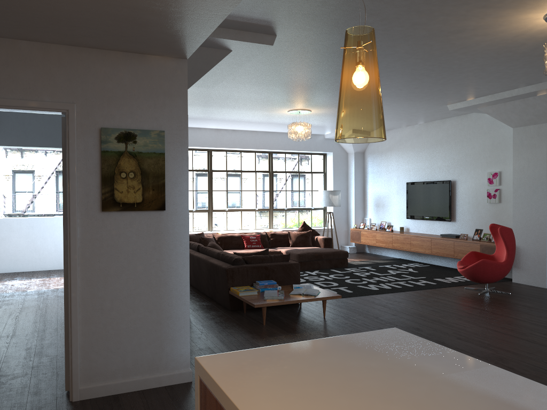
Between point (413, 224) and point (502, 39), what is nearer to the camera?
point (502, 39)

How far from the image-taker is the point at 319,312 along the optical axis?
19.3ft

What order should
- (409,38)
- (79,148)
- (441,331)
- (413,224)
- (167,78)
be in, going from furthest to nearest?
(413,224) → (441,331) → (409,38) → (167,78) → (79,148)

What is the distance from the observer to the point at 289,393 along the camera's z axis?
1387mm

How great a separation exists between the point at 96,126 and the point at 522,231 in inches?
270

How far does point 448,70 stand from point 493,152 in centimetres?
325

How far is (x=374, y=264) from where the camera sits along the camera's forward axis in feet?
32.4

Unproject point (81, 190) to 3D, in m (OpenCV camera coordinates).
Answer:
(-1.36, -0.10, 3.35)

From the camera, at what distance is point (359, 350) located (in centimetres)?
177

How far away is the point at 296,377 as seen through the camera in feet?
4.95

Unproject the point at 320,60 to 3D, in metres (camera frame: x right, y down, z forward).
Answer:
(0.53, -1.65, 5.42)

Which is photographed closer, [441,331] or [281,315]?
[441,331]

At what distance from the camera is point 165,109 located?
359 centimetres

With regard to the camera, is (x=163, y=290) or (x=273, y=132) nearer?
(x=163, y=290)

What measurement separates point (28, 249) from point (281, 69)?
652cm

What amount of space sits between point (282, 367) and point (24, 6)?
239cm

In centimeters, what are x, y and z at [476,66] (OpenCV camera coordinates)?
(244, -167, 570)

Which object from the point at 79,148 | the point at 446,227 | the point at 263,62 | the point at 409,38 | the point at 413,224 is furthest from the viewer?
the point at 413,224

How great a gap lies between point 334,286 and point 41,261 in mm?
5847

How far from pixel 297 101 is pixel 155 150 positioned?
4.60m

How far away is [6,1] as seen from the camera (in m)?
2.56

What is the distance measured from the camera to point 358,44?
1333mm

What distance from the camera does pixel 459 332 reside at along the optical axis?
4.96 m
